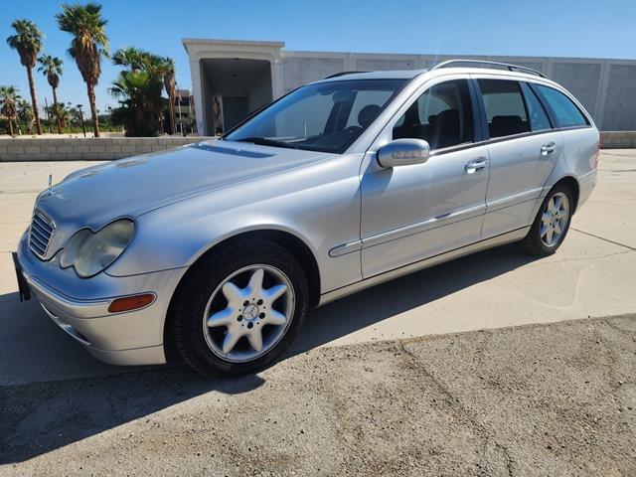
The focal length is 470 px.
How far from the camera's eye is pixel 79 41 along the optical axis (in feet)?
75.3

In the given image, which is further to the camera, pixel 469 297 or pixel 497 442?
pixel 469 297

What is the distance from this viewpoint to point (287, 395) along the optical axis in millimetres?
2459

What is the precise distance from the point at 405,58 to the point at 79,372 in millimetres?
21191

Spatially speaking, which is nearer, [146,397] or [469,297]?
[146,397]

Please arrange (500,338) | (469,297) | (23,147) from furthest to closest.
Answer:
(23,147) > (469,297) > (500,338)

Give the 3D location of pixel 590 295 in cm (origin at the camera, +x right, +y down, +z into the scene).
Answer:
(218, 46, 374)

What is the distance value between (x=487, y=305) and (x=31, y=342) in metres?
3.16

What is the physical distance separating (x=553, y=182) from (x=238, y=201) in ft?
10.0

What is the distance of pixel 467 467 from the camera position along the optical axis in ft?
6.45

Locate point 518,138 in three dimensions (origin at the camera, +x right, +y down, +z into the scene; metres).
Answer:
(1.64, -0.82, 3.83)

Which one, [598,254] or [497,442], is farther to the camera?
[598,254]

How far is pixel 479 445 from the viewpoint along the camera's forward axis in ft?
6.86

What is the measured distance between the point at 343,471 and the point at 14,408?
1673mm

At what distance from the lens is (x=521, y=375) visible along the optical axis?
2639 mm

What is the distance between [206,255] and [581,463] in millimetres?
1911

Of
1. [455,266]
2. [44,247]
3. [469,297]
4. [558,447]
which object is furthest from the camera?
[455,266]

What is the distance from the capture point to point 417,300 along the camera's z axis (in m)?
3.62

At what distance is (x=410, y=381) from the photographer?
2568 millimetres

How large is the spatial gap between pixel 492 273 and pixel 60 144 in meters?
12.4

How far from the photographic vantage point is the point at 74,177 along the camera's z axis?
10.5 feet

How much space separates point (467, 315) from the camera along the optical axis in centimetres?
339

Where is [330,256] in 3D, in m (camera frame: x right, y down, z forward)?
(0.07, 0.11, 2.74)
